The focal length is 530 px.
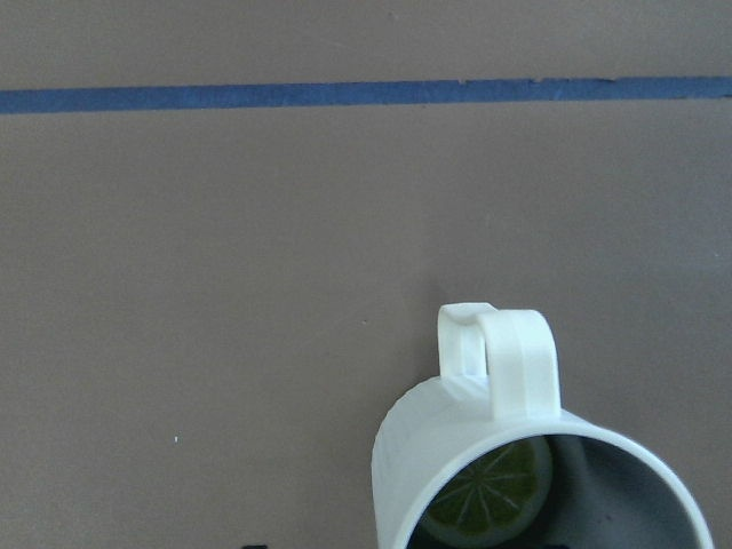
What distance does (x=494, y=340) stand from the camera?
145 mm

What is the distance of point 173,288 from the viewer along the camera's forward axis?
221 millimetres

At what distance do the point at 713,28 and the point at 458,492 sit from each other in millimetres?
230

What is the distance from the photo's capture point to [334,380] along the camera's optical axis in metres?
0.224

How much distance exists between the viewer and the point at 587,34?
232 mm

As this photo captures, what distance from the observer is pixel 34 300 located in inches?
8.59

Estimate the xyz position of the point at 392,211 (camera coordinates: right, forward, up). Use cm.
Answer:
(1.1, 22.6, 2.8)

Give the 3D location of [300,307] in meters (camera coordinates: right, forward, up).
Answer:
(-0.028, 0.224, -0.012)

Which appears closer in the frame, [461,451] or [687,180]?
[461,451]

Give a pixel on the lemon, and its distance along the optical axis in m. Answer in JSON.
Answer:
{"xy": [488, 491], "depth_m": 0.213}

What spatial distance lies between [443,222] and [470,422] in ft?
0.309

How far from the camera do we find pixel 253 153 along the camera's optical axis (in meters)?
0.224

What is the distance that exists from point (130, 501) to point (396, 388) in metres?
0.119

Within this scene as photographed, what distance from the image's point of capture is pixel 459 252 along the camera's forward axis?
0.747ft

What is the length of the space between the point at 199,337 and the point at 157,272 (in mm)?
32

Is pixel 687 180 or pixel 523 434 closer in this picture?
pixel 523 434

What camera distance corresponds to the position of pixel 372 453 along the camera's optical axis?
0.223 m
